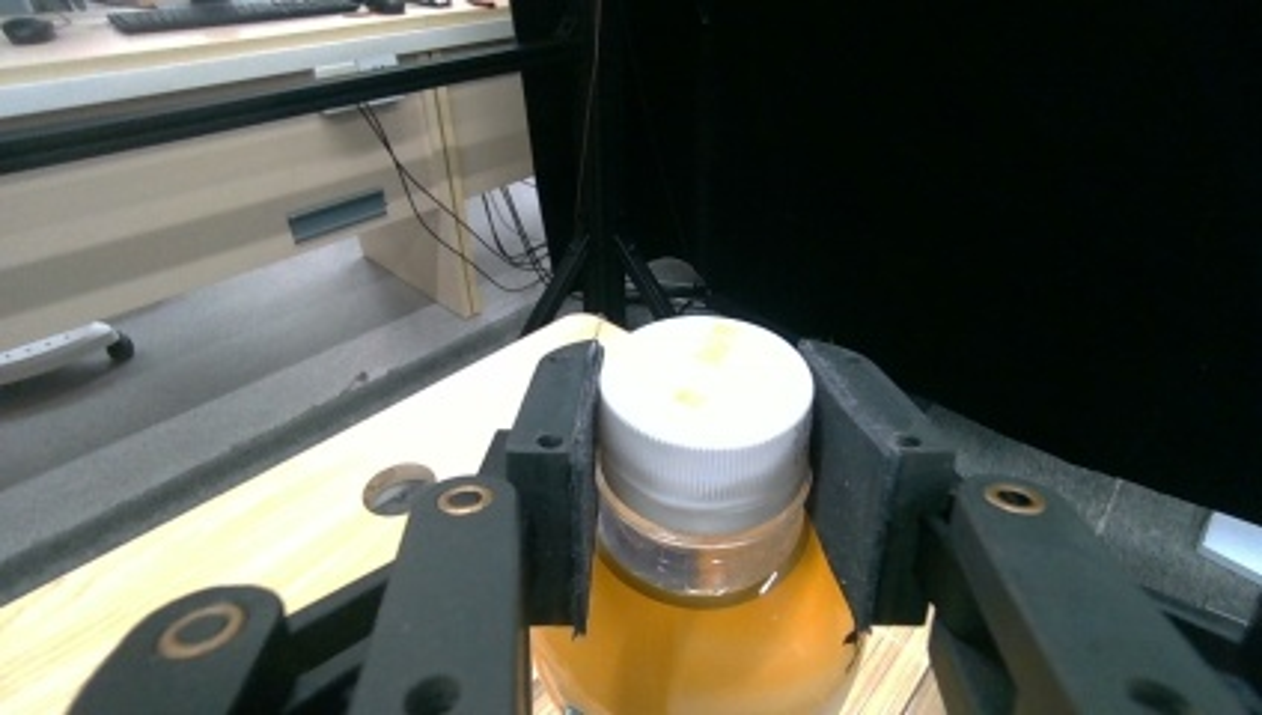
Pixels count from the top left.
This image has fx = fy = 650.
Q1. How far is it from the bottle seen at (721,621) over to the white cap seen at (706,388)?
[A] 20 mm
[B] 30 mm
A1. B

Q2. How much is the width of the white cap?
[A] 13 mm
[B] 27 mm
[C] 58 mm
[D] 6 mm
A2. B

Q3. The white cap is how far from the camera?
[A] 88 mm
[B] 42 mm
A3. A

